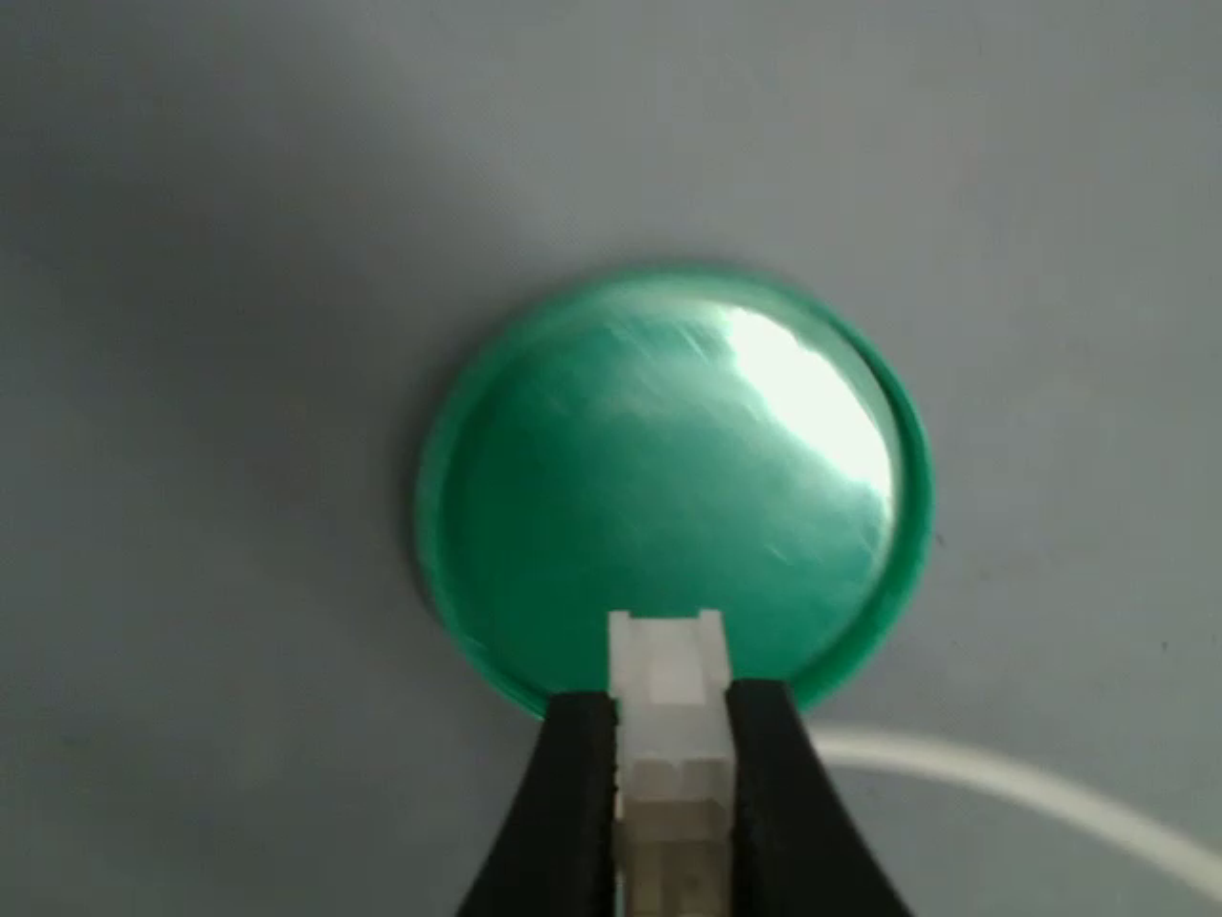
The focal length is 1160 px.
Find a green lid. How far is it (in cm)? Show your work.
Location: (676, 444)
Edge pixels: (418, 497), (931, 479)
Size in the image = √((931 - 418)² + (497 - 479)²) = 513 px
Real size ≈ 8.7 cm
Distance = focal length × real size / size in the image = 1160 × 8.7 / 513 = 19.7 cm
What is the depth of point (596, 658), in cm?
20.5
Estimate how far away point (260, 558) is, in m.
0.202
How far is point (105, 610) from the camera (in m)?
0.204
